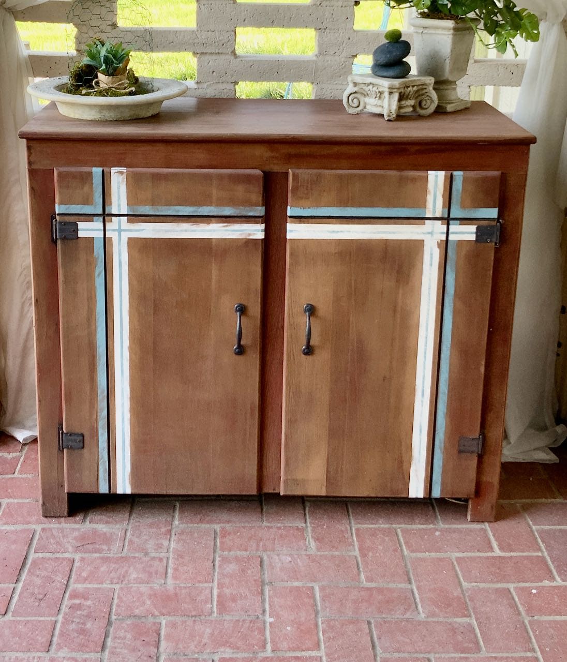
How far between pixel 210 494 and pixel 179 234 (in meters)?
0.90

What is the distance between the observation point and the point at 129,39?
3.20 metres

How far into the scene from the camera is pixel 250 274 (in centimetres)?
270

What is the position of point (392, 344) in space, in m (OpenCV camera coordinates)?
(0.34, 0.04, 2.78)

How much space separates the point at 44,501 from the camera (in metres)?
2.96

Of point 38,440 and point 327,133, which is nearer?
point 327,133

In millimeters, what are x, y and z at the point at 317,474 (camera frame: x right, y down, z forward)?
(109, 463, 2918)

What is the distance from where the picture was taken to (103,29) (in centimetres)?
319

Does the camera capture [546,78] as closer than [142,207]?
No

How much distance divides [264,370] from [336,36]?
1.25 metres

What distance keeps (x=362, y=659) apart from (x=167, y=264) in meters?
1.24

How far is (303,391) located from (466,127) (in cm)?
94

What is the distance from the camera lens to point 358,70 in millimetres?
3330

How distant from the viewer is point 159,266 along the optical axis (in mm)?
2686

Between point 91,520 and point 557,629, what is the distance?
4.87ft

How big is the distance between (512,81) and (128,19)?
1.42 meters

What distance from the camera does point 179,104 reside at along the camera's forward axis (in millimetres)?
2975

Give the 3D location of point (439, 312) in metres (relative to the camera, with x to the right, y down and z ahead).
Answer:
(0.47, -0.06, 2.75)

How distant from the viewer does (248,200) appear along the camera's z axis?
8.61 feet

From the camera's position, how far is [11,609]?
8.39 ft

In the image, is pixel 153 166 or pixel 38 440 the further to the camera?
pixel 38 440
